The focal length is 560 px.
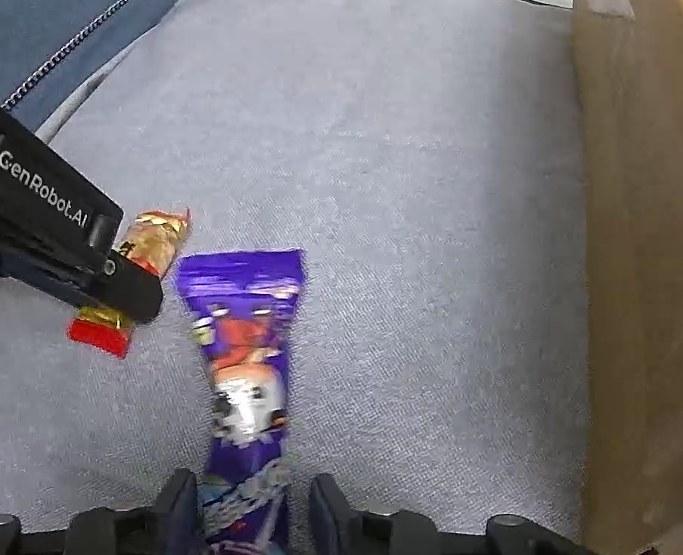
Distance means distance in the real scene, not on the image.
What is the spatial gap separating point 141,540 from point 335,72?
0.299 meters

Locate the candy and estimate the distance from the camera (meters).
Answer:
(147,247), 0.226 meters

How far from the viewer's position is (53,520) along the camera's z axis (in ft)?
0.551

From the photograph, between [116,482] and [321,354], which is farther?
[321,354]

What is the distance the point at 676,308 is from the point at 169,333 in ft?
0.589

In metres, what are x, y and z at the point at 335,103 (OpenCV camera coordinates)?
(-0.001, -0.097, 0.307)

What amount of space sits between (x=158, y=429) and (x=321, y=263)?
9.4 cm

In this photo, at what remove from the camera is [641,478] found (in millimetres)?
122

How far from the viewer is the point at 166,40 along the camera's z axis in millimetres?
388

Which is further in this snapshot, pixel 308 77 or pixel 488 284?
pixel 308 77

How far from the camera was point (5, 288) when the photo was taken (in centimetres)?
24.6

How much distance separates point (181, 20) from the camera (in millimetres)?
408

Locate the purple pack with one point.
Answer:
(249, 376)

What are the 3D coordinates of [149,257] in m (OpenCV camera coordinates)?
(-0.078, -0.009, 0.223)

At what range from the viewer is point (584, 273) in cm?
22.5

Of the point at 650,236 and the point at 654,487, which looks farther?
the point at 650,236

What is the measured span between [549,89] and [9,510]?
0.347 meters

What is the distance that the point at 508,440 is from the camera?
7.15 inches

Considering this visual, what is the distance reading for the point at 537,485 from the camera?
17.1 cm

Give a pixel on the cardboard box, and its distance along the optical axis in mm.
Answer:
(669,240), 130 mm
